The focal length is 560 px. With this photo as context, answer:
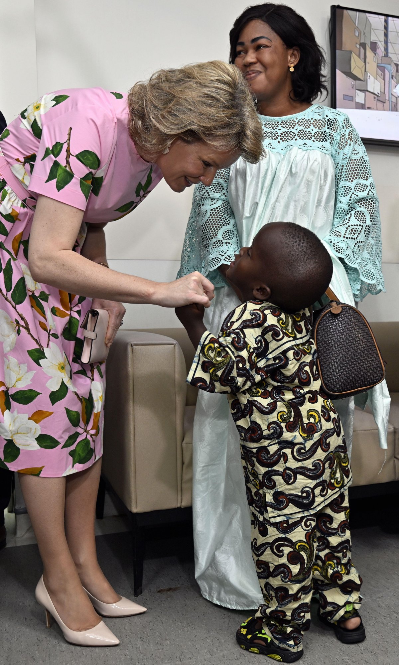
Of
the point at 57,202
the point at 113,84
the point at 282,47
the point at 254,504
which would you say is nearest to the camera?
the point at 57,202

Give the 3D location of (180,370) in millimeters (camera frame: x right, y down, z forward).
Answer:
(-56, 111, 1637)

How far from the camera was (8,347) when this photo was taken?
51.0 inches

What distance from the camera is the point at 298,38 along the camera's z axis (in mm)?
1656

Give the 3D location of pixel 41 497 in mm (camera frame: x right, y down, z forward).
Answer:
(-369, 384, 1309)

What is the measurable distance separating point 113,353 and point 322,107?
3.14 feet

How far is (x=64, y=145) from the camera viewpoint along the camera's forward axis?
115cm

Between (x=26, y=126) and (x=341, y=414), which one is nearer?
(x=26, y=126)

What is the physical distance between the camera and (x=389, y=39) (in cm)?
286

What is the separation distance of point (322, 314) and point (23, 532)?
1.45 meters

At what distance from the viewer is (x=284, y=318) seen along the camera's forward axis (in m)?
1.28

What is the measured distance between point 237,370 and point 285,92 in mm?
934

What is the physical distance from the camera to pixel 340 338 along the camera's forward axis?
133cm

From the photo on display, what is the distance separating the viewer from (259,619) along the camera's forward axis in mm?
1364

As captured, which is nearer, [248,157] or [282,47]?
[248,157]

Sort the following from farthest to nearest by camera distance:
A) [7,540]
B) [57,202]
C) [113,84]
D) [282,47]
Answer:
[113,84] → [7,540] → [282,47] → [57,202]

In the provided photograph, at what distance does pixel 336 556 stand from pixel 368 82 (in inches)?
92.3

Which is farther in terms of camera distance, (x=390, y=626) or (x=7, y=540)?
(x=7, y=540)

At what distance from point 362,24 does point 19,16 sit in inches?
65.2

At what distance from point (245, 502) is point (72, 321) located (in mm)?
704

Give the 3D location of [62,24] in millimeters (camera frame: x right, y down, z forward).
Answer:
(-581, -1304, 2383)

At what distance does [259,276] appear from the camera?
1.28 metres

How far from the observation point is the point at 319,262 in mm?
1254
